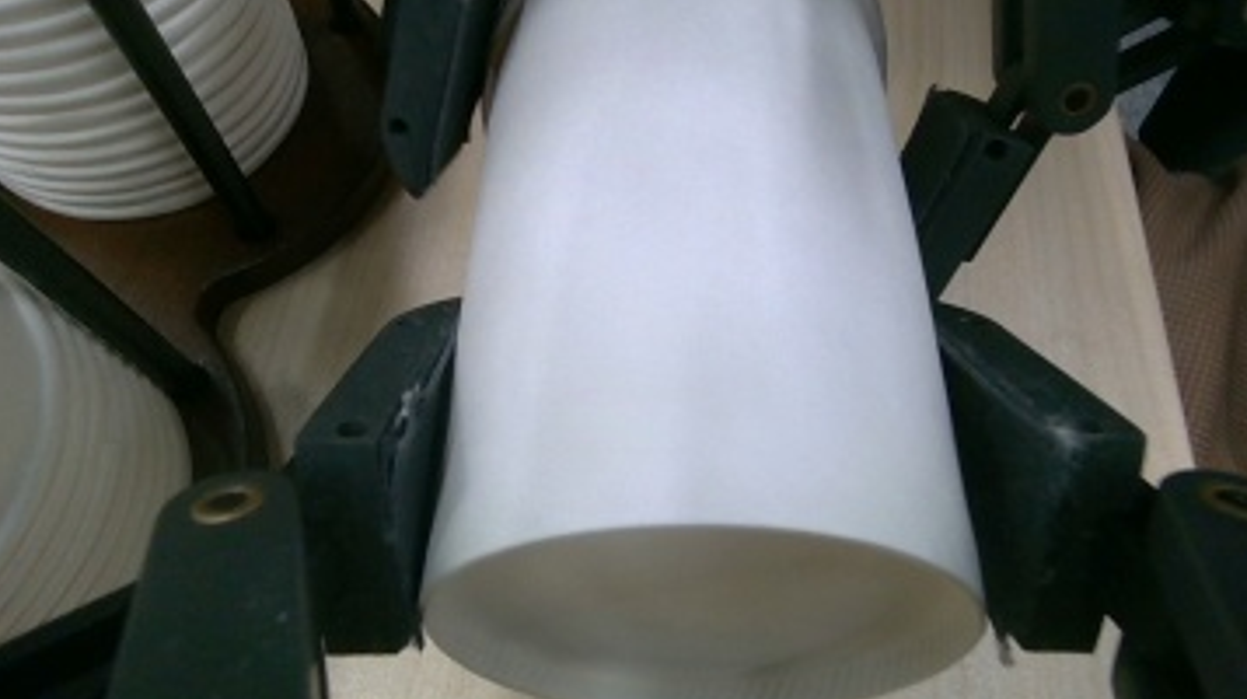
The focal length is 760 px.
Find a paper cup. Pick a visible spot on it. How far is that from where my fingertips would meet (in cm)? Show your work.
Where the fingertips would meet: at (681, 348), depth ~ 11.2 cm
Paper cup: at (700, 557), depth ~ 5.8 cm
Ahead = object depth - fingertip depth = 5.8 - 11.2 = -5.4 cm
Right of the fingertips ~ -0.4 cm
Down from the fingertips ~ 1.3 cm
Total distance = sqrt(ahead**2 + right**2 + down**2) = sqrt((-5.4)**2 + (-0.4)**2 + 1.3**2) = 5.6 cm
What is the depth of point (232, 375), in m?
0.157
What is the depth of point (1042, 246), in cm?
19.3
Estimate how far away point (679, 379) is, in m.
0.059
